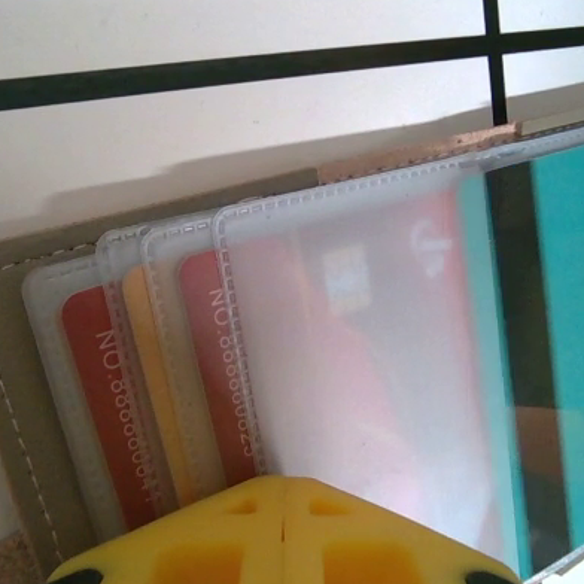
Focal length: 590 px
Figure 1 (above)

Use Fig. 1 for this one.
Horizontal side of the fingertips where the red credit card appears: left
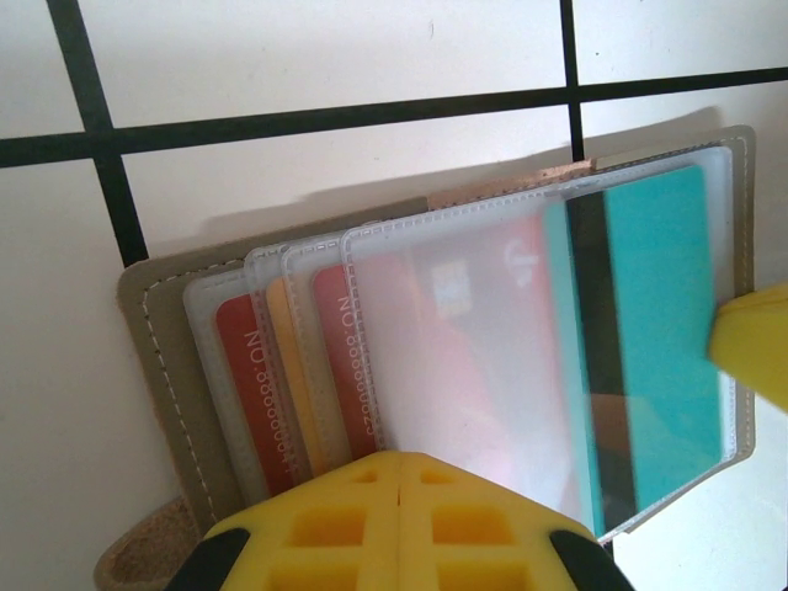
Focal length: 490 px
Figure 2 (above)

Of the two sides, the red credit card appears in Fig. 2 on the left.
